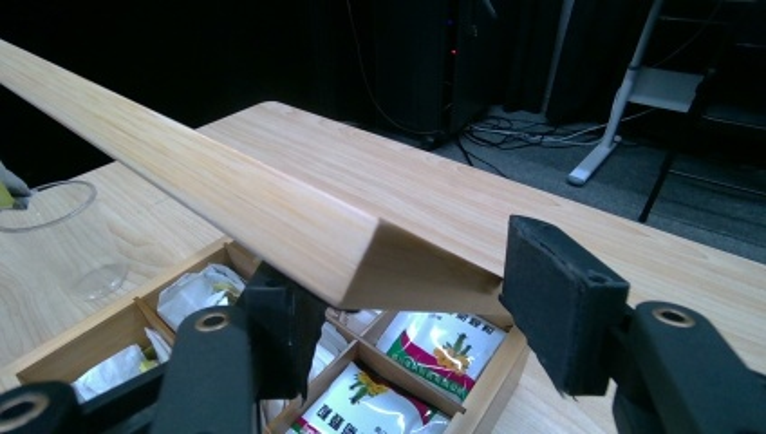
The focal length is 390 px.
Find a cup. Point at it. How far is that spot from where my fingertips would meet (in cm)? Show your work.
Where the fingertips would meet: at (413, 239), depth ≈ 11.2 cm
Cup: at (56, 243), depth ≈ 31.1 cm
Ahead = object depth - fingertip depth = 31.1 - 11.2 = 19.9 cm
Right of the fingertips ≈ -26.8 cm
Down from the fingertips ≈ 1.5 cm
Total distance = √(ahead² + right² + down²) = √(19.9² + (-26.8)² + 1.5²) = 33.4 cm
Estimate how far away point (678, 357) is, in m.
0.056
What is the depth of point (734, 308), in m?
0.337
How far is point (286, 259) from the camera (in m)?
0.062
